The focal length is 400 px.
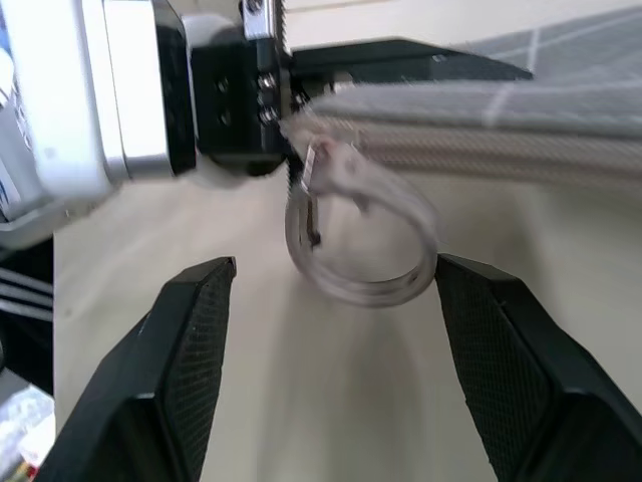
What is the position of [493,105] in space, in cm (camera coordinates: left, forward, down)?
(-3.3, 7.4, -2.5)

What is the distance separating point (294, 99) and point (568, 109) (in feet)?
0.24

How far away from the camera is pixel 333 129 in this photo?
8.6cm

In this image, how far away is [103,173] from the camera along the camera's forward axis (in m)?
0.09

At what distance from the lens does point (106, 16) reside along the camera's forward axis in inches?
3.10

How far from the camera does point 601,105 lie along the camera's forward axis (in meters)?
0.07

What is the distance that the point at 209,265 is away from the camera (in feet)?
0.30

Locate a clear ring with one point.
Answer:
[360,235]

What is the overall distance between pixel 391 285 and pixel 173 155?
62 mm

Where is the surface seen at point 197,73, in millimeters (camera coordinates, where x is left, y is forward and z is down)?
(31, 103, -44)

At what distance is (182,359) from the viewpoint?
0.204 feet

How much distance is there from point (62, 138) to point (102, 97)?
0.01m

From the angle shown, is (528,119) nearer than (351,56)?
Yes

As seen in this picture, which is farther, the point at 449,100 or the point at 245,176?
the point at 245,176

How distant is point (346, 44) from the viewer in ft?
0.38

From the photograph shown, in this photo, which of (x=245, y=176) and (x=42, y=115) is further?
(x=245, y=176)

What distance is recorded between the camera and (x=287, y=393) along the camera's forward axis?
0.16m

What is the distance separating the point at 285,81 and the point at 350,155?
0.04 metres
